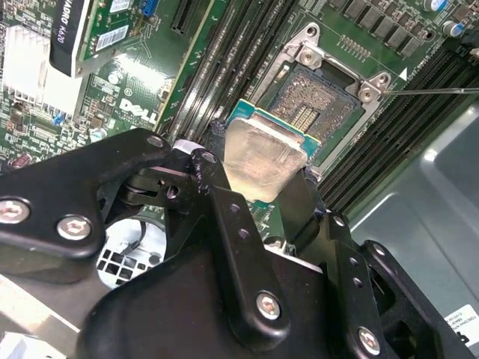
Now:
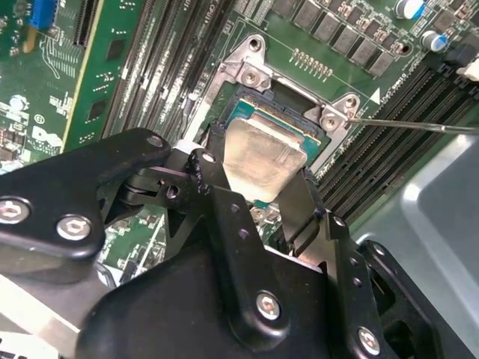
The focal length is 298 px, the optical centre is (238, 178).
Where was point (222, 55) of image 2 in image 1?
[284, 40]
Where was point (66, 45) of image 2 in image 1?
[161, 31]
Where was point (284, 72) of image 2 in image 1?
[332, 53]
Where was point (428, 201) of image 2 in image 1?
[445, 163]
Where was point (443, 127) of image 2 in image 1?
[462, 90]
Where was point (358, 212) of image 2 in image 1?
[383, 175]
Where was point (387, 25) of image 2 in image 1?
[416, 16]
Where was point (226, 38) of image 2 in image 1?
[289, 26]
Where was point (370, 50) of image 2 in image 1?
[403, 36]
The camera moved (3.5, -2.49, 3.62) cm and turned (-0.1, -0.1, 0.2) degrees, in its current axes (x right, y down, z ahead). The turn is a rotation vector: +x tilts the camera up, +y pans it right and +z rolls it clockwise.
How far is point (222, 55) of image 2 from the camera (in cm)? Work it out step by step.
In image 1: (284, 40)
Lens distortion: small
With the camera's turn undone = (284, 40) rotated by (0.1, 0.1, -0.2) degrees = (284, 39)
Disparity in x = 284 - 222 = 62 px
Pixels from centre = 284 - 238 = 46 px
Depth = (focal length * move right - pixels from centre * move ahead) / disparity = (298 * 3.5 - 46 * 3.62) / 62 = (1043 - 166.52) / 62 = 876.48 / 62 = 14.1 cm
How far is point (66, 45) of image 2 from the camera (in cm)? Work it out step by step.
In image 1: (161, 31)
Lens distortion: small
With the camera's turn undone = (161, 31) rotated by (0.1, 0.1, -0.2) degrees = (161, 31)
Disparity in x = 161 - 66 = 95 px
Pixels from centre = 161 - 238 = -77 px
Depth = (focal length * move right - pixels from centre * move ahead) / disparity = (298 * 3.5 - (-77) * 3.62) / 95 = (1043 - (-278.74)) / 95 = 1321.74 / 95 = 13.9 cm
